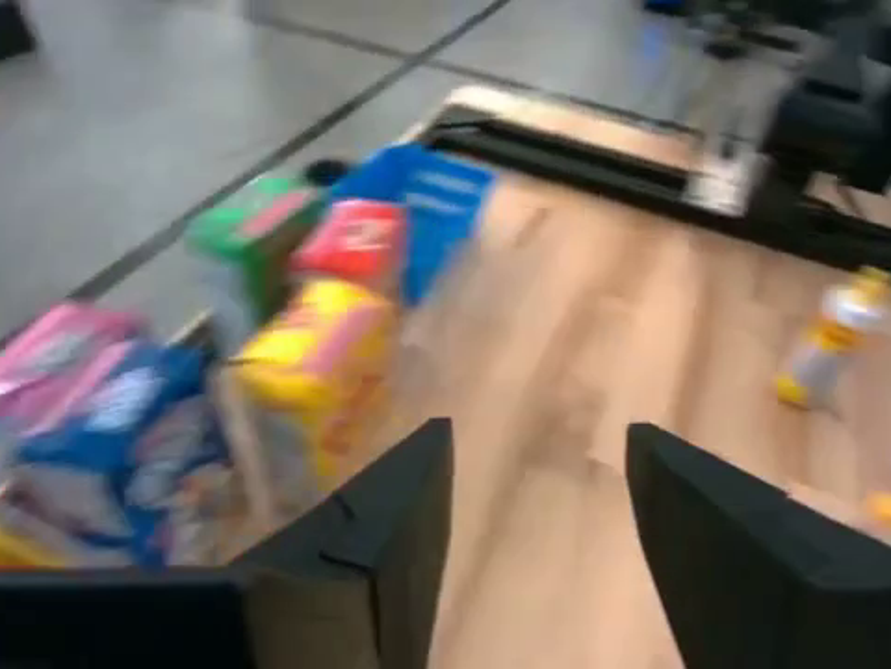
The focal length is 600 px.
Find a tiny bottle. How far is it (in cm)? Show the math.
Position in the image: (849, 314)
Edge pixels: (796, 403), (875, 269)
Size in the image = √((875 − 796)² + (403 − 269)²) = 156 px
Actual size ≈ 11.2 cm
Depth = focal length × actual size ÷ size in the image = 600 × 11.2 ÷ 156 = 43.1 cm
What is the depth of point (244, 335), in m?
0.38
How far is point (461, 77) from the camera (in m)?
2.92
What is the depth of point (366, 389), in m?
0.33
